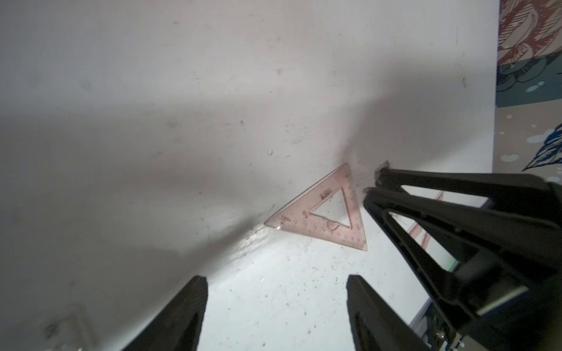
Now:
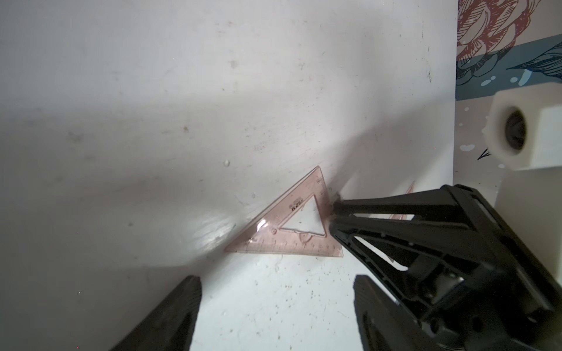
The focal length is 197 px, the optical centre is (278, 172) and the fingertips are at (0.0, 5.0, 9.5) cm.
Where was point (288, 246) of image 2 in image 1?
[316, 230]
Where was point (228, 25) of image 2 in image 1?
[276, 40]
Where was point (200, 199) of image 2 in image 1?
[249, 180]
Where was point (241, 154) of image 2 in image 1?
[281, 145]
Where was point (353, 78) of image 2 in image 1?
[382, 83]
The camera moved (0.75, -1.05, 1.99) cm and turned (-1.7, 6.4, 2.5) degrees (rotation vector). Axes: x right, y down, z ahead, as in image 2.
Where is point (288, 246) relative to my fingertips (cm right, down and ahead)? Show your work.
Same point in image 1: (316, 230)
Lens distortion: small
Corrected for the turn = (316, 230) rotated by (1.7, -6.4, -2.5) degrees = (296, 222)
Parallax in y = 222 - 246 = -24 px
Pixels from centre = 222 - 172 = 50 px
Depth = (focal length × move down - pixels from centre × move ahead) / parallax = (197 × (-1.05) - 50 × 1.99) / (-24) = (-206.85 - 99.5) / (-24) = -306.35 / (-24) = 12.8 cm
Right of the camera ≈ 0.7 cm
Down from the camera ≈ 4.5 cm
Offset = (right, down, depth) - fingertips = (0.7, 4.5, 12.8) - (0.0, 5.0, 9.5) = (0.7, -0.5, 3.3) cm
Between the fingers? no
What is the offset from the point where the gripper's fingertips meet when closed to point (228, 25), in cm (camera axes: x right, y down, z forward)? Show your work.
Same point in image 1: (276, 40)
Lens distortion: small
Corrected for the turn = (276, 40) rotated by (1.7, -6.4, -2.5) degrees = (248, 31)
Parallax in x = 248 - 228 = 20 px
Pixels from centre = 248 - 278 = -30 px
Depth = (focal length × move right - pixels from centre × move ahead) / parallax = (197 × 0.75 - (-30) × 1.99) / 20 = (147.75 - (-59.7)) / 20 = 207.45 / 20 = 10.4 cm
Right of the camera ≈ -2.6 cm
Down from the camera ≈ -7.3 cm
Offset = (right, down, depth) - fingertips = (-2.6, -7.3, 10.4) - (0.0, 5.0, 9.5) = (-2.6, -12.3, 0.9) cm
Between the fingers? no
